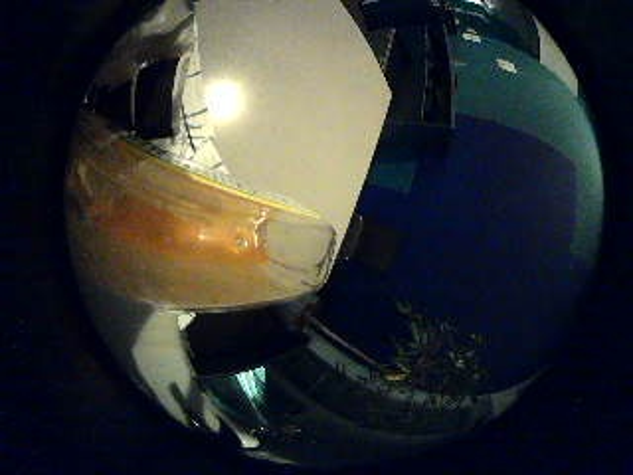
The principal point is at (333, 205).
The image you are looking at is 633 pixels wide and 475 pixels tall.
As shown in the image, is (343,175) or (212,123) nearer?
(212,123)

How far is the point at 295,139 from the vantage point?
0.930 feet

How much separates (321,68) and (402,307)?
170.8cm

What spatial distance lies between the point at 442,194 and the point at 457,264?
0.635 meters

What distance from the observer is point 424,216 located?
1237 millimetres

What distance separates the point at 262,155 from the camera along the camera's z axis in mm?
240

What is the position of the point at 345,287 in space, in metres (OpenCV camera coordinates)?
(0.084, 1.053, 1.614)

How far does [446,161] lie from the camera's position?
45.23 inches

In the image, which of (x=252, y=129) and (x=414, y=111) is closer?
(x=252, y=129)

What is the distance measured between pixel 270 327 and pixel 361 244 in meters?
1.339

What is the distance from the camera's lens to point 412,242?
1.274 meters

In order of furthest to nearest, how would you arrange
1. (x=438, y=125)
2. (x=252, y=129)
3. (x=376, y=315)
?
(x=376, y=315), (x=438, y=125), (x=252, y=129)

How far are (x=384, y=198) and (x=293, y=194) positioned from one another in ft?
4.213

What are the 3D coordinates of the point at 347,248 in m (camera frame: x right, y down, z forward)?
(0.087, 0.469, 1.382)

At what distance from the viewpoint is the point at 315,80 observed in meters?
0.276

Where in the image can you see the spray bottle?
(188, 242)

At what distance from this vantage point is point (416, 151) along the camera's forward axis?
1.234 metres

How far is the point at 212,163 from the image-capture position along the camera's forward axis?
5.53 inches
